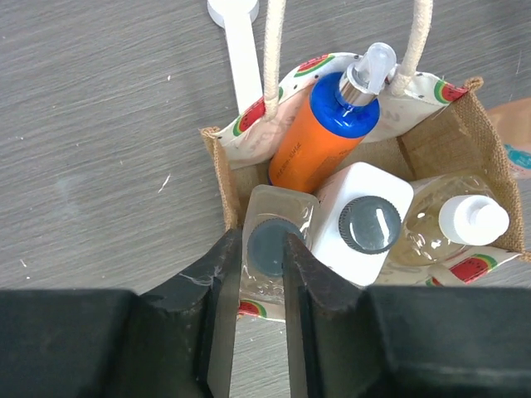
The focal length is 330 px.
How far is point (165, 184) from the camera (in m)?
0.372
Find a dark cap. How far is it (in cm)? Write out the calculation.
Pixel: (269, 247)
Opposite edges: (257, 269), (286, 220)
Size in pixels = √((286 − 257)² + (269 − 220)²) = 57 px
Actual size ≈ 3.3 cm
Depth = focal length × actual size ÷ size in pixels = 330 × 3.3 ÷ 57 = 19.1 cm
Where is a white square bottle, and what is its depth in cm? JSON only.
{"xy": [365, 186], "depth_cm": 20.9}
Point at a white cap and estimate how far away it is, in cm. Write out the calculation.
Pixel: (473, 220)
Opposite edges: (473, 195), (473, 245)
Size in pixels = 245 − 195 = 50 px
Actual size ≈ 3.0 cm
Depth = focal length × actual size ÷ size in pixels = 330 × 3.0 ÷ 50 = 19.8 cm
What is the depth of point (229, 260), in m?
0.106
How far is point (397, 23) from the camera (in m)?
0.377
